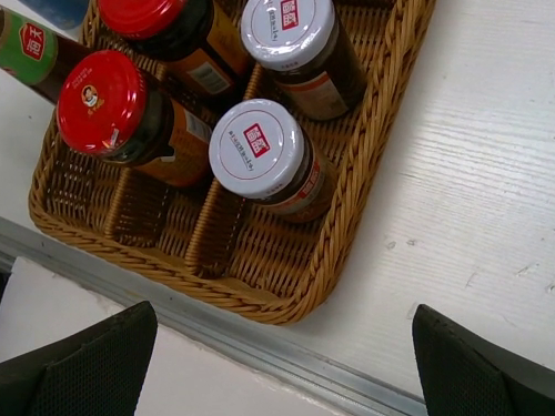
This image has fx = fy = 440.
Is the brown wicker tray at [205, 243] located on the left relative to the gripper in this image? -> yes
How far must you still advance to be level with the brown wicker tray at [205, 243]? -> 0.141 m
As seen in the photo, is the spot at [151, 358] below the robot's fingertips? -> yes
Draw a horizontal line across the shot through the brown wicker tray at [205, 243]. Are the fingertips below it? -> yes
